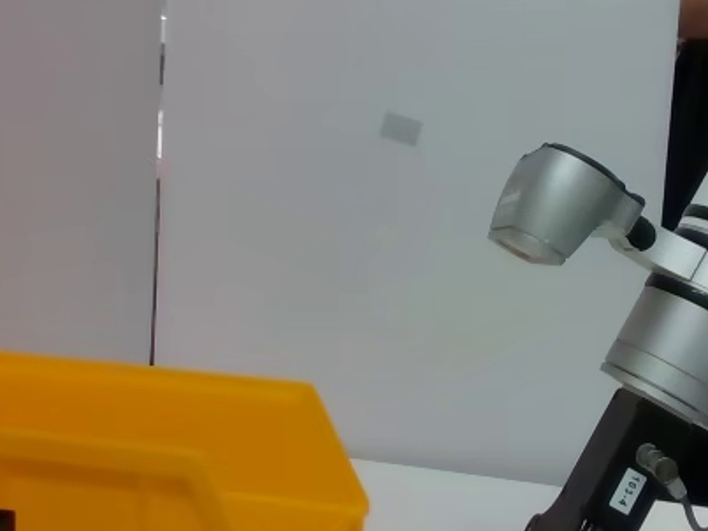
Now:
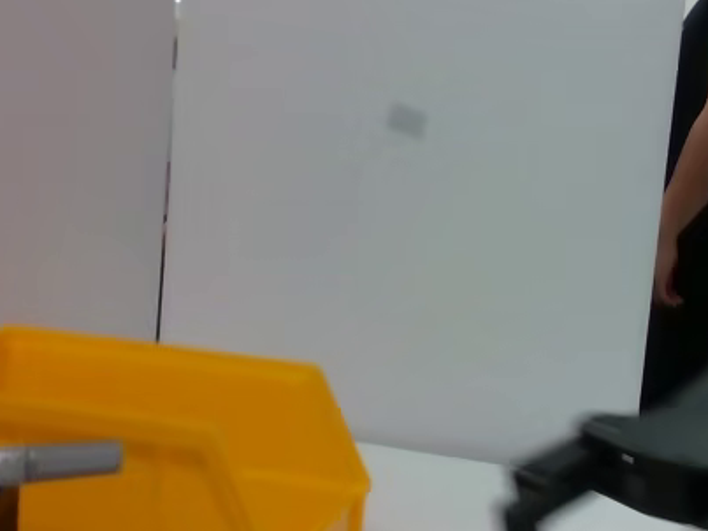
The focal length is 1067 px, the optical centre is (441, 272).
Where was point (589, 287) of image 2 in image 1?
[591, 294]
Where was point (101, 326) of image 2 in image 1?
[92, 348]
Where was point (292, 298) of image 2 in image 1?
[288, 313]
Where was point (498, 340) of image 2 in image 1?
[499, 351]
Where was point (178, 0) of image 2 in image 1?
[164, 18]
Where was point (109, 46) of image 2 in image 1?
[93, 62]
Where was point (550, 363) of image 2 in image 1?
[553, 373]
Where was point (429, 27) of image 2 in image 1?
[420, 33]
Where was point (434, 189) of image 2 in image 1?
[430, 198]
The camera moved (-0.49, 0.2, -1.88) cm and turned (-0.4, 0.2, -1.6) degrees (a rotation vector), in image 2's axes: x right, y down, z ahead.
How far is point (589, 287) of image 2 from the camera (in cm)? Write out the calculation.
In image 1: (591, 294)
Lens distortion: small
Without the rotation = (591, 294) rotated by (0.4, -0.2, 1.6) degrees = (587, 291)
Disparity in y = 291 - 287 = 4 px, too small to triangulate
Depth by eye ≈ 83.5 cm
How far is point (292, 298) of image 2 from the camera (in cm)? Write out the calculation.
In image 1: (288, 313)
Lens distortion: small
Without the rotation = (288, 313) rotated by (0.4, -0.2, 1.6) degrees = (283, 301)
Disparity in x = 283 - 292 = -9 px, too small to triangulate
Depth by eye ≈ 87.7 cm
